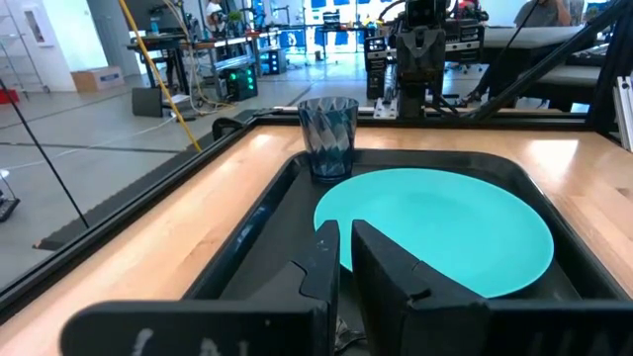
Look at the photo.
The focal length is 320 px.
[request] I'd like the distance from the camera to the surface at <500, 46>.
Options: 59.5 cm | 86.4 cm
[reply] 86.4 cm
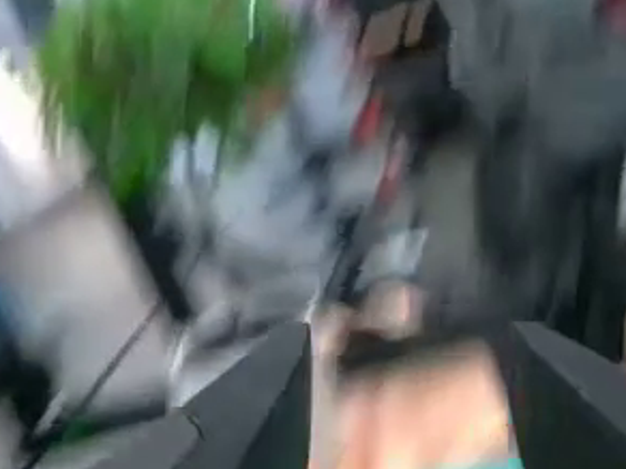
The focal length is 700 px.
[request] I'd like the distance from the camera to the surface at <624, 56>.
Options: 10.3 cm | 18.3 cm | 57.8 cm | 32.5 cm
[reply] 32.5 cm
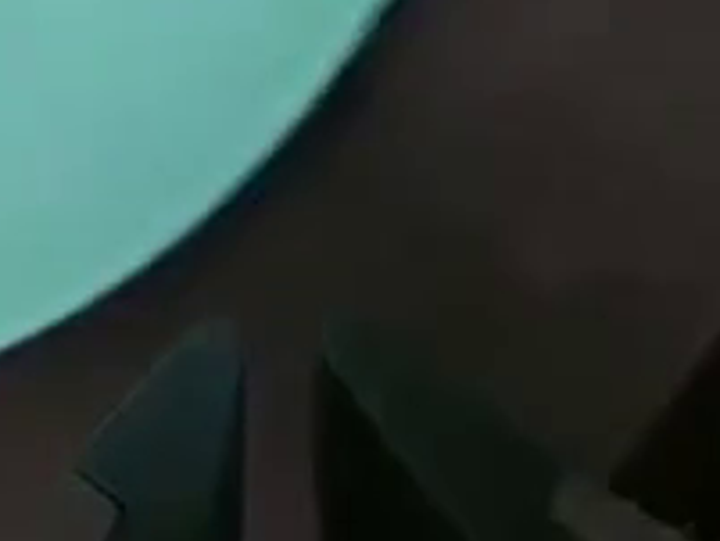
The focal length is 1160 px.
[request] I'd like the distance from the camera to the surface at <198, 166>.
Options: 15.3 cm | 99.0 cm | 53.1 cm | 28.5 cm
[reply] 15.3 cm
